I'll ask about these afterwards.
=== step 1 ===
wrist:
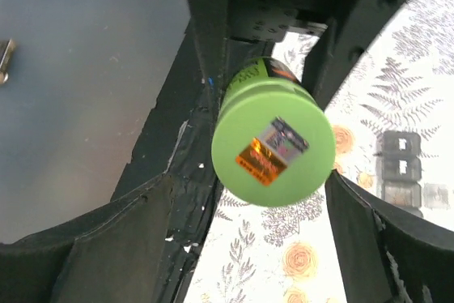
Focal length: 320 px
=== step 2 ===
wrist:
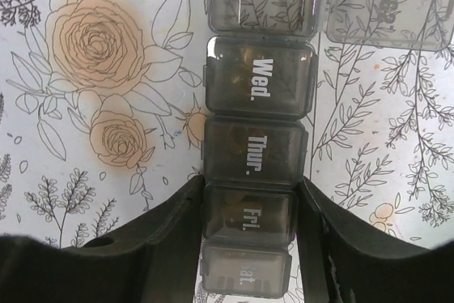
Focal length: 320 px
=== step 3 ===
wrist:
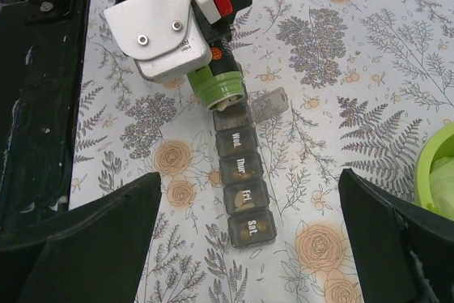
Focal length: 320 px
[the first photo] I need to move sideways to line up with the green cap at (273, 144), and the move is 0.009 meters right.
